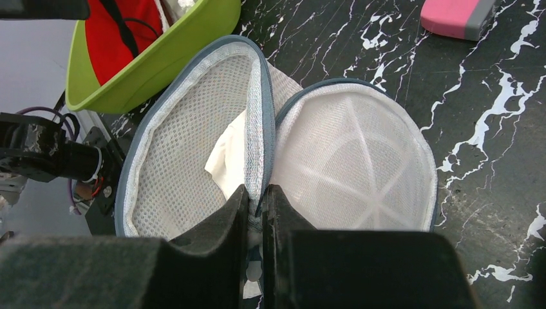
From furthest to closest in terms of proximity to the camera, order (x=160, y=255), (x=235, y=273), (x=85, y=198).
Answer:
(x=85, y=198) → (x=235, y=273) → (x=160, y=255)

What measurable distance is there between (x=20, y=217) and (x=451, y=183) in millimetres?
843

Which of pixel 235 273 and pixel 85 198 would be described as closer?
pixel 235 273

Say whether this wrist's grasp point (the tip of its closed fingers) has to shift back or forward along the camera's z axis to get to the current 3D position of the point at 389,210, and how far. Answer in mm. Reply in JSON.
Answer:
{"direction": "forward", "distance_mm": 24}

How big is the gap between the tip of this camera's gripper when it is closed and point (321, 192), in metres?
0.04

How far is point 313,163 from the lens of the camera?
156mm

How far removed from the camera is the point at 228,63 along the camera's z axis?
0.20 m

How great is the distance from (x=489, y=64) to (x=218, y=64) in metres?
0.21

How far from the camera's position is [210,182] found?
0.25 m

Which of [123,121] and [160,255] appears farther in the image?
[123,121]

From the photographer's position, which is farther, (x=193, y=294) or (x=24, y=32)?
(x=24, y=32)

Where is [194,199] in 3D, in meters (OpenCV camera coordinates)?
(-0.069, 0.037, 0.243)

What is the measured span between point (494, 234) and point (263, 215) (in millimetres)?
178

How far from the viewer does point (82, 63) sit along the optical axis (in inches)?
20.29

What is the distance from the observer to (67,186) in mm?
551

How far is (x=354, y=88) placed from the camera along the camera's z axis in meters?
0.17

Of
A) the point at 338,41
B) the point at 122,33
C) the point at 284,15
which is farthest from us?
the point at 122,33

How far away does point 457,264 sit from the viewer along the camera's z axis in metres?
0.03

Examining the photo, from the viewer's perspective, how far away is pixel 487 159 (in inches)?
8.13

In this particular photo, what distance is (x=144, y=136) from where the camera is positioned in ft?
0.73

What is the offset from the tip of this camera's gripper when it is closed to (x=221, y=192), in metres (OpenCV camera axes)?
(-0.040, 0.015, 0.108)

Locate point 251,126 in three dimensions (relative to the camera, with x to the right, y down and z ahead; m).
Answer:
(-0.010, -0.015, 0.133)

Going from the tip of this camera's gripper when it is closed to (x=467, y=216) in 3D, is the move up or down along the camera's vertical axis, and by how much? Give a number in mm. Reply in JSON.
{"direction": "down", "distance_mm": 27}

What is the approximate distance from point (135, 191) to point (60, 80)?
634 mm

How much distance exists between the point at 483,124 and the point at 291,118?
0.17m

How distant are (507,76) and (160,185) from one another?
28.6cm

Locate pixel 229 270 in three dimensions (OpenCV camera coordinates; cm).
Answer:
(-1.0, 2.6, 6.4)
